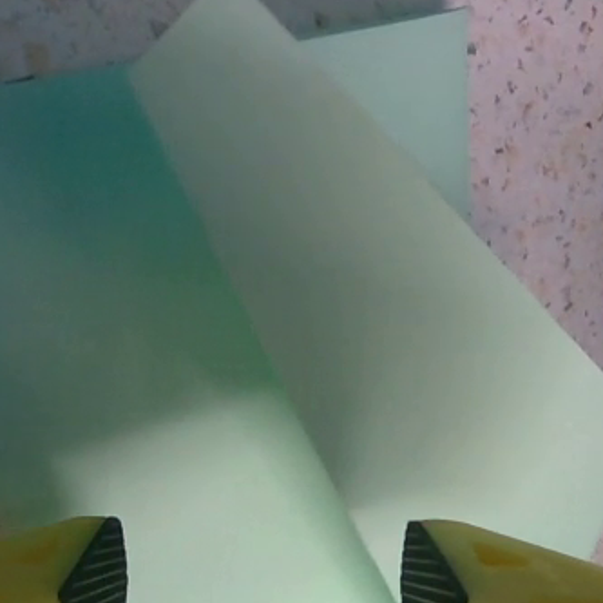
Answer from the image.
**Question:** I'm teleoperating. How do I nudge the gripper in its own frame to get to the folded green sheet at column 220, row 352?
**Answer:** Left 0.3 inches, then up 0.6 inches, then forward 1.0 inches.

